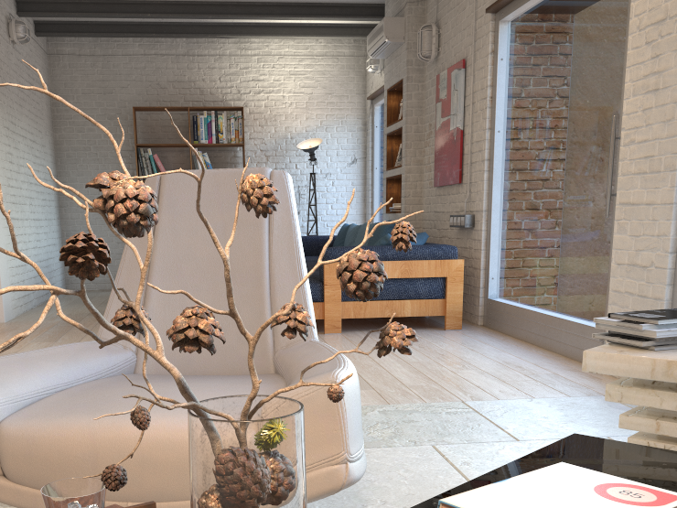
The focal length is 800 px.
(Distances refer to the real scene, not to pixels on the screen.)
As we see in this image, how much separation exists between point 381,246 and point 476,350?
127 centimetres

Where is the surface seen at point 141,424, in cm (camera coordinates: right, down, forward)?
(-17, 15, 67)

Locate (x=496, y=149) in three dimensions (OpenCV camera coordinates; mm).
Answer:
(1168, -749, 6270)

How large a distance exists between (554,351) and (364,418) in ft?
6.92

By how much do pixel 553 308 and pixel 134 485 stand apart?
408cm

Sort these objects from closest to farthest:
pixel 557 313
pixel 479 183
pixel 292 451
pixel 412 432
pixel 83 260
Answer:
pixel 83 260 → pixel 292 451 → pixel 412 432 → pixel 557 313 → pixel 479 183

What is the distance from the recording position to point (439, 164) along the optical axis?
7.41m

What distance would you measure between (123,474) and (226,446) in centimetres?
11

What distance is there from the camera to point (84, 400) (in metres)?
1.87

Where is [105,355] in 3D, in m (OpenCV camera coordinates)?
(-0.66, 0.28, 2.24)

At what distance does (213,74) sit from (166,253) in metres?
8.39

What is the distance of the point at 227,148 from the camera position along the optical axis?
10497mm

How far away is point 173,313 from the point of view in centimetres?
235

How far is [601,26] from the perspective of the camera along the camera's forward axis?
15.9ft

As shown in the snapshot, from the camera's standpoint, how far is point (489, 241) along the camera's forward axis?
20.7 feet

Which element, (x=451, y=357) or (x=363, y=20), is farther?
(x=363, y=20)

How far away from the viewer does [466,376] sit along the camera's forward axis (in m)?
4.34

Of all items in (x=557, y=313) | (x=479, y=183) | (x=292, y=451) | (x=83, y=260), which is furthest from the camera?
(x=479, y=183)

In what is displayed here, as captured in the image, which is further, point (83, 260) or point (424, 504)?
point (424, 504)

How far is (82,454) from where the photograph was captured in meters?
1.66

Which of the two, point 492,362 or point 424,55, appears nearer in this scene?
point 492,362

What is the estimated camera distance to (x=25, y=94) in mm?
8597

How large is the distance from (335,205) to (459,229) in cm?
400
